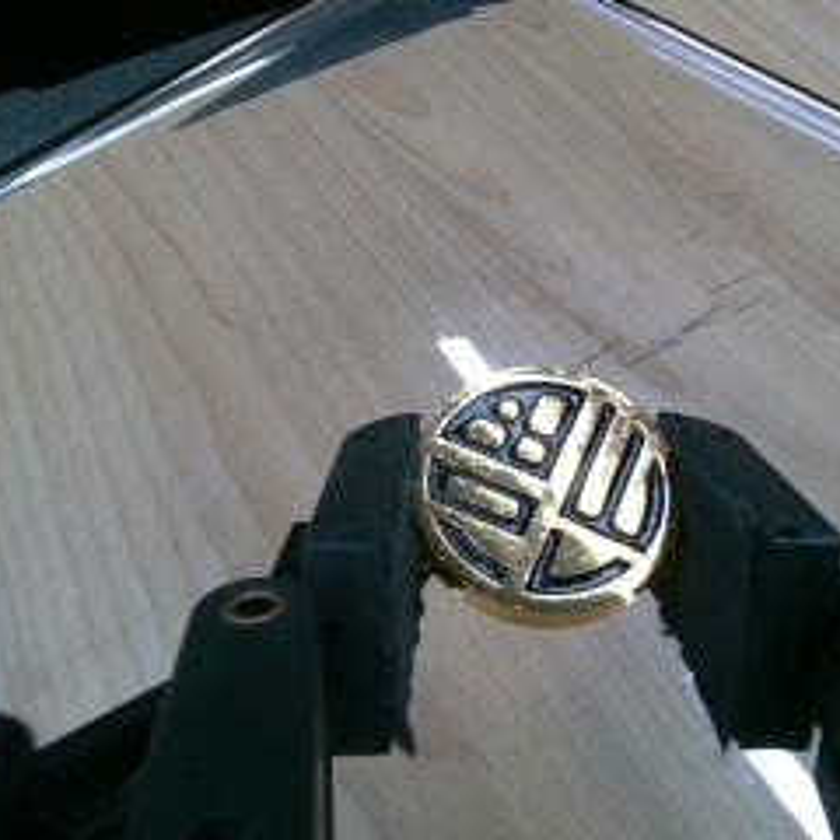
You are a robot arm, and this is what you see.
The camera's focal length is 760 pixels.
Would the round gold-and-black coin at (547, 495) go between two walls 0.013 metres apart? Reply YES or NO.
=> NO
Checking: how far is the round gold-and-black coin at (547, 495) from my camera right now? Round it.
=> The camera is 9 centimetres from the round gold-and-black coin at (547, 495).
